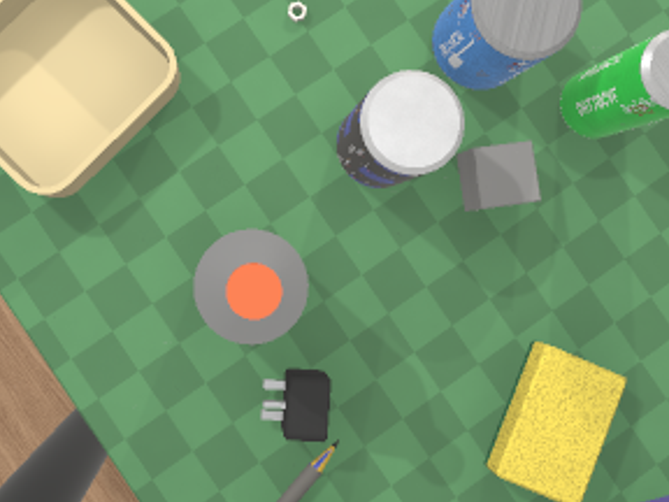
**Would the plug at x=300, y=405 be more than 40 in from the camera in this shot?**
No

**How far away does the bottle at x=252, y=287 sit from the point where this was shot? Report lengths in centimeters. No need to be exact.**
Approximately 44 cm

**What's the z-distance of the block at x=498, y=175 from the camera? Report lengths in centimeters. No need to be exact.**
Approximately 60 cm

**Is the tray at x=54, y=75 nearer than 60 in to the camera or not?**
Yes

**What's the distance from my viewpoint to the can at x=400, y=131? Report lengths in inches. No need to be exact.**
Approximately 20 in

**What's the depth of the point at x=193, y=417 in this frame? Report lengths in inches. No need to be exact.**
Approximately 24 in

